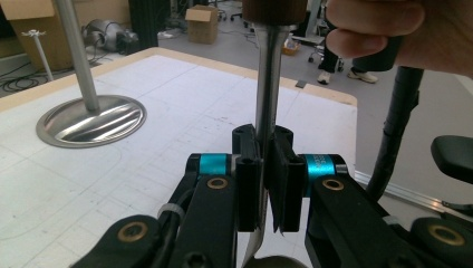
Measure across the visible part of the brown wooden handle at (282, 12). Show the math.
Physical size ≈ 2.0 cm
Edges: (243, 12), (305, 12)
Size in pixels = 305 − 243 = 62 px
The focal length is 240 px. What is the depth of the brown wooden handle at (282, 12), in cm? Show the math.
Depth = focal length × physical size ÷ size in pixels = 240 × 2.0 ÷ 62 = 7.7 cm
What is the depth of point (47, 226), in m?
0.224
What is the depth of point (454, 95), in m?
2.070
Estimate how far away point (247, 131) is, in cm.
11.0
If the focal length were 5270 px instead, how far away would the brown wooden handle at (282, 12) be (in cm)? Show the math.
Depth = focal length × physical size ÷ size in pixels = 5270 × 2.0 ÷ 62 = 170.0 cm
